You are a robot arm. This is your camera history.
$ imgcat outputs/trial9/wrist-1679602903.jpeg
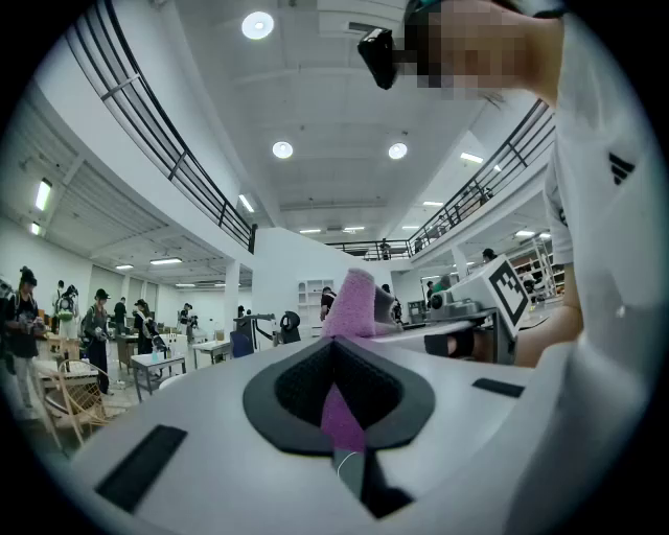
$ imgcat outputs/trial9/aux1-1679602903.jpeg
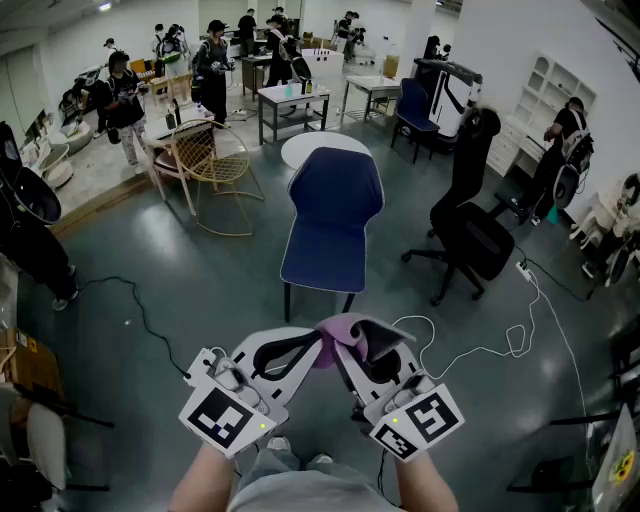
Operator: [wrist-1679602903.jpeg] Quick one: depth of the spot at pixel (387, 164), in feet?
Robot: 13.9 ft
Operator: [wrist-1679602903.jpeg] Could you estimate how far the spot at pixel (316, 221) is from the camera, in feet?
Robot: 23.9 ft
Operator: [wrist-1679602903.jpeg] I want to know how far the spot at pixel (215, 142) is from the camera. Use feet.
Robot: 7.2 ft
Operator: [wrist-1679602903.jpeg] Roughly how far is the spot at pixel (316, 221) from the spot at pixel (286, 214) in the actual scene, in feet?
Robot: 4.6 ft
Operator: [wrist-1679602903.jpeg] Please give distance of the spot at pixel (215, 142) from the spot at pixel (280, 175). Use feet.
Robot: 7.8 ft
